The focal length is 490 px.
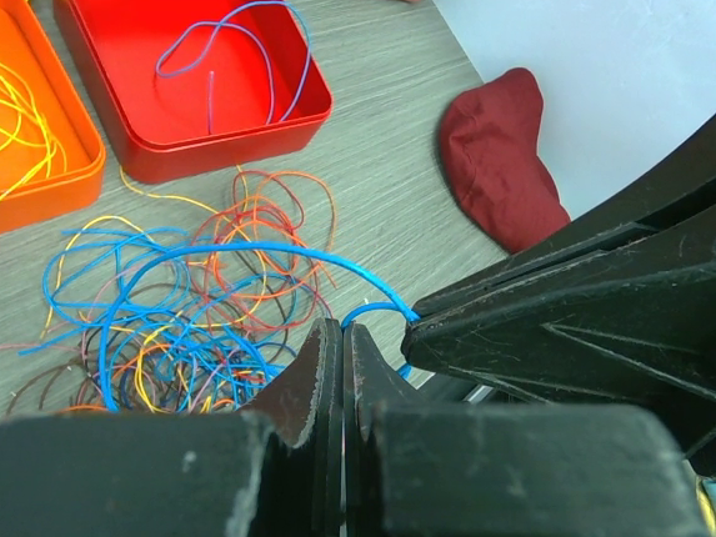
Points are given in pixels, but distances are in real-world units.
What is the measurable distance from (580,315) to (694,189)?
40mm

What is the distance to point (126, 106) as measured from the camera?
408 millimetres

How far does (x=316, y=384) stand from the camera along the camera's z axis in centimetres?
9.2

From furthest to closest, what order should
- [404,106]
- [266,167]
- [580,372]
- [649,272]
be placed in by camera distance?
1. [404,106]
2. [266,167]
3. [580,372]
4. [649,272]

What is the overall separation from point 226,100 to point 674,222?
0.419 meters

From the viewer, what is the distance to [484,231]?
578 mm

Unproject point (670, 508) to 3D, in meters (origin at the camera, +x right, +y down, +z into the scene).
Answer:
(0.020, 0.015, 0.030)

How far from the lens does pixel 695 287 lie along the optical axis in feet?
0.339

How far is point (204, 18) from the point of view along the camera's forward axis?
0.474 metres

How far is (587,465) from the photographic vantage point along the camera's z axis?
0.105 feet

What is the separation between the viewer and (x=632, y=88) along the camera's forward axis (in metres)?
0.586

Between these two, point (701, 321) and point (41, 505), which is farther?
point (701, 321)

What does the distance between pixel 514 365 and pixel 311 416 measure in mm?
74

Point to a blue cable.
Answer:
(376, 306)

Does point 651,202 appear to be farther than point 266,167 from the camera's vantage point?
No

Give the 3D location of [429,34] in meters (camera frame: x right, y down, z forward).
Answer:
(0.094, -0.308, 0.645)

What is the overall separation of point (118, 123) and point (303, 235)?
0.177 meters

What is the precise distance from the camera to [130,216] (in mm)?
385
